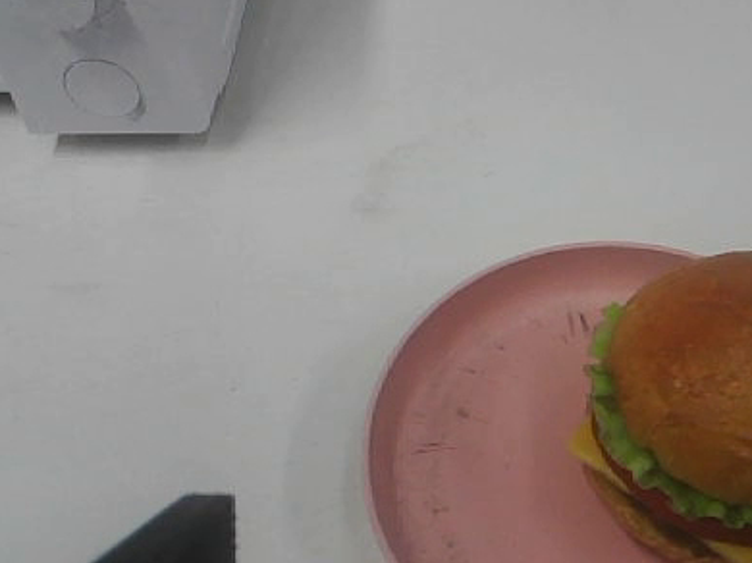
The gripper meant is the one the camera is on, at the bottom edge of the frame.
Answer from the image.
1. Does reaching the burger located at (751, 407) mean moving the hand left or right?
right
2. Forward distance along the approach axis, fingertips to the pink plate located at (483, 523)?
8.5 inches
3. Looking down the gripper's axis, how far ahead of the tips is the burger located at (751, 407)?
6.5 inches
